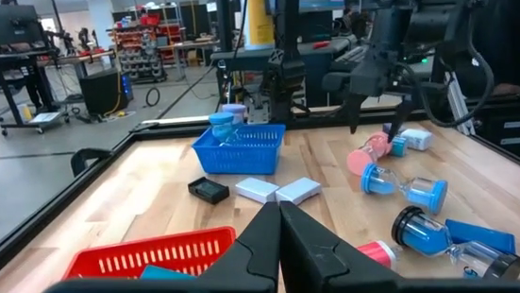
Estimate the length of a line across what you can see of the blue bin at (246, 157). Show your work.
Real size ~ 14.4 cm
Edge pixels: (194, 149), (278, 149)
Apparent size = 278 - 194 = 84 px
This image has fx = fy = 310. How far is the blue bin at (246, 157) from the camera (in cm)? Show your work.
Depth = focal length * real size / apparent size = 310 * 14.4 / 84 = 53.1 cm
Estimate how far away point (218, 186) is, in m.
0.474
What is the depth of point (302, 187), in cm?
44.8
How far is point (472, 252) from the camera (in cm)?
27.6
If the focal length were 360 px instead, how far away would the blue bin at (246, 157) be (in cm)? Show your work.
Depth = focal length * real size / apparent size = 360 * 14.4 / 84 = 61.7 cm
